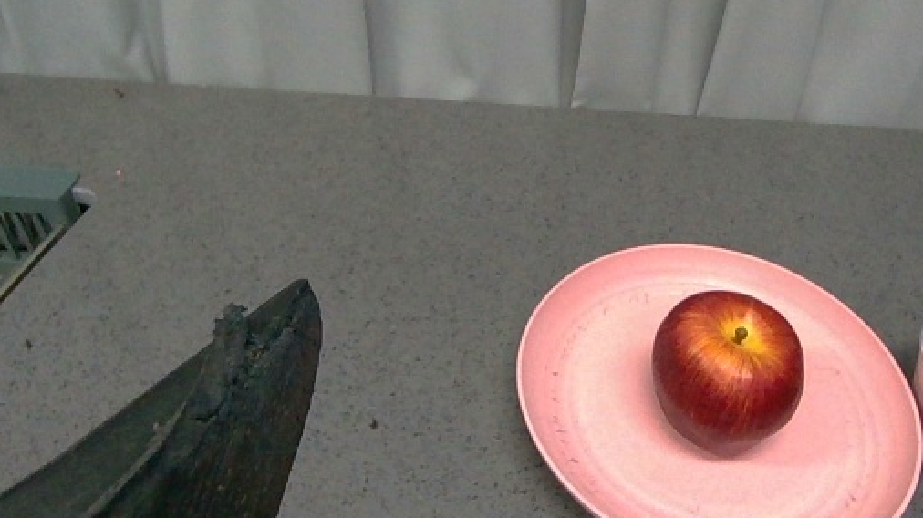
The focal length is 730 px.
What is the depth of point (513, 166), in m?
0.634
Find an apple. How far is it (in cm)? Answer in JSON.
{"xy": [726, 354], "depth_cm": 36.9}
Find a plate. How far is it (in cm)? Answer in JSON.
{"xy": [825, 487], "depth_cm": 38.7}
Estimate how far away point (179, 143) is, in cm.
64.1
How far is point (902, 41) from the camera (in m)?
0.678
